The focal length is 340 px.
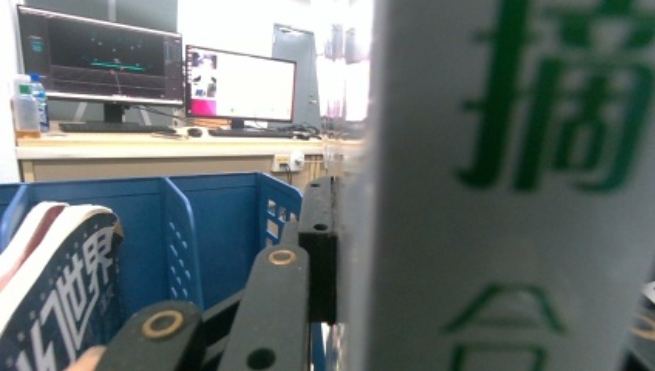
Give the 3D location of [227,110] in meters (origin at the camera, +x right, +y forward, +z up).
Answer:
(-0.551, 1.831, 0.410)

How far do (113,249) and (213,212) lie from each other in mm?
80

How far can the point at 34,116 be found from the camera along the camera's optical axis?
1130 millimetres

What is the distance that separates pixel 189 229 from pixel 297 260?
0.146 metres

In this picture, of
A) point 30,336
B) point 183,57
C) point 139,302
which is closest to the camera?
point 30,336

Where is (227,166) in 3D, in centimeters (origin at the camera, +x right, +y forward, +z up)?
(-45.4, 151.0, 8.7)

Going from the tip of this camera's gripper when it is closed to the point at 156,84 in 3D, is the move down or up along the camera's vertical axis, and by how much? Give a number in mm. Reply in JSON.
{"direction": "up", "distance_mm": 504}

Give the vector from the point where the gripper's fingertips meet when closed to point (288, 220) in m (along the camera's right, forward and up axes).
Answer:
(-0.043, 0.164, -0.021)

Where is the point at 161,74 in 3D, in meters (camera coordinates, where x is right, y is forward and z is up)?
(-0.822, 1.638, 0.543)

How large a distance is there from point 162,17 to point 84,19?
0.490 meters

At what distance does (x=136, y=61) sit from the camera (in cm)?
157.0

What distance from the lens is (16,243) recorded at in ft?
0.517

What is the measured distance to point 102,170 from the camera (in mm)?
1227

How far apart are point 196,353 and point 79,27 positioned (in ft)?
6.118

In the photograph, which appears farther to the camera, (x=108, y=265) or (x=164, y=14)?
(x=164, y=14)

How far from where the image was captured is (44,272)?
14.3 cm

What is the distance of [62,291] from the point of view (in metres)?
0.161

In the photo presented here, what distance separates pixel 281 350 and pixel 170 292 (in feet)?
0.846

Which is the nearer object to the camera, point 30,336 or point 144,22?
point 30,336

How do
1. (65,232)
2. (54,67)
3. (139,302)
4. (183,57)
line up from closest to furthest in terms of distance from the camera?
(65,232)
(139,302)
(54,67)
(183,57)

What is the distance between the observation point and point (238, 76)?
181.0 centimetres

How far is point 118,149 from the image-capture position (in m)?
1.232

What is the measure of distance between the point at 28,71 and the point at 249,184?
1.646m

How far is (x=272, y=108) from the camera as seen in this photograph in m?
1.954

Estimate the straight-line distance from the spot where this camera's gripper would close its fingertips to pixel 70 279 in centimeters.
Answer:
16.1

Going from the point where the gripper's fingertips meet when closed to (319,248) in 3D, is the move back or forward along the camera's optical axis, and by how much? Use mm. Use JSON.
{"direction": "back", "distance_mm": 21}
